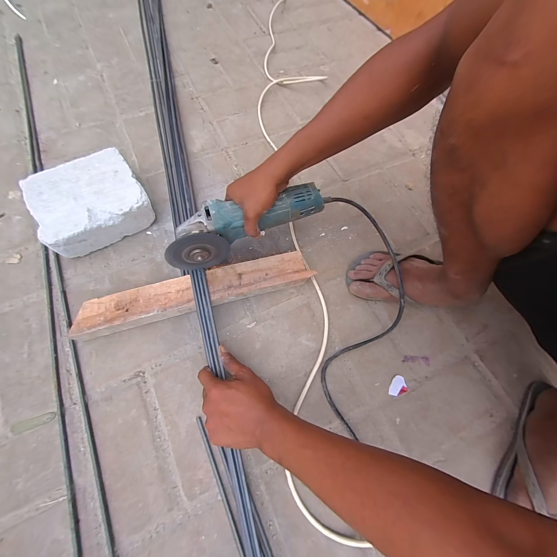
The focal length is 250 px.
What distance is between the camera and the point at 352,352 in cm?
45.4

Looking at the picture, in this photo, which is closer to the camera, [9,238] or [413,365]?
[413,365]

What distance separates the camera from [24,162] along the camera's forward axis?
0.58 metres

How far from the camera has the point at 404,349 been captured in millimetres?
460

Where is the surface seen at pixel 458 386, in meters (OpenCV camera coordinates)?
(0.318, 0.191, 0.441)

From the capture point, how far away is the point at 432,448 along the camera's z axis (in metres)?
0.40

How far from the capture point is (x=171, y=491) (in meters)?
0.37

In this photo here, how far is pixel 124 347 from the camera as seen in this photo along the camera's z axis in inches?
17.21

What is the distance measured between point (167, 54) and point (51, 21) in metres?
0.46

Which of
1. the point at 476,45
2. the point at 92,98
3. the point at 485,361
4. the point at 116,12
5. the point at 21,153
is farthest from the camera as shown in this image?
the point at 116,12

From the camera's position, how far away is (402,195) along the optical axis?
0.59 meters

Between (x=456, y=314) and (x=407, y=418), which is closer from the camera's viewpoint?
(x=407, y=418)

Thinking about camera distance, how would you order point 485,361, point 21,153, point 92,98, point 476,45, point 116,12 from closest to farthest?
point 476,45, point 485,361, point 21,153, point 92,98, point 116,12

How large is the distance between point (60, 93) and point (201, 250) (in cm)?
72.6

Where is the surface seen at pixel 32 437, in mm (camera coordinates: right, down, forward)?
(-373, 242, 378)

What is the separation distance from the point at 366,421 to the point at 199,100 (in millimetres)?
867

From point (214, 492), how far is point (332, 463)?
233mm

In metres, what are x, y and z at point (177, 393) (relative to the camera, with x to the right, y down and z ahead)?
(-0.168, 0.191, 0.414)

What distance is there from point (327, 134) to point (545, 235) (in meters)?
0.26

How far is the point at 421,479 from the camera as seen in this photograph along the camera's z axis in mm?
212

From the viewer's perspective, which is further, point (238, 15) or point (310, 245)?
point (238, 15)

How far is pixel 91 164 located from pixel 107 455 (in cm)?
51.7

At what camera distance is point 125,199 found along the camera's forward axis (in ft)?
1.54
